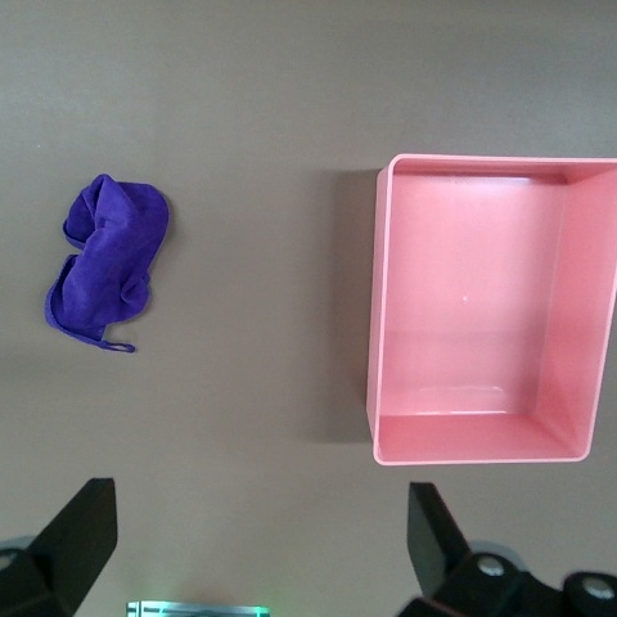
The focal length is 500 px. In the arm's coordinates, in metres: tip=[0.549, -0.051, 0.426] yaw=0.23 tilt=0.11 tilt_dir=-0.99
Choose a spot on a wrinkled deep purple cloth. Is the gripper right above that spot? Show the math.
Wrinkled deep purple cloth: at (115, 224)
Going straight down, the gripper lands at: (273, 283)
Error right in the picture ≈ -0.159 m
Error up in the picture ≈ 0.073 m
Picture right, in the arm's axes = (cos(yaw), sin(yaw)) = (cos(0.23), sin(0.23)) = (0.974, 0.228)
Picture up, in the arm's axes = (-sin(yaw), cos(yaw)) = (-0.228, 0.974)
Move = error right * picture right + error up * picture up = -0.159 * (0.974, 0.228) + 0.073 * (-0.228, 0.974) = (-0.172, 0.035) m
Target = tip + move = (0.549, -0.051) + (-0.172, 0.035) = (0.377, -0.016) m
Length of the move = sqrt((-0.172)^2 + 0.035^2) = 0.176 m
Lined up (within 0.02 m)? 0.176 >= 0.02, so no
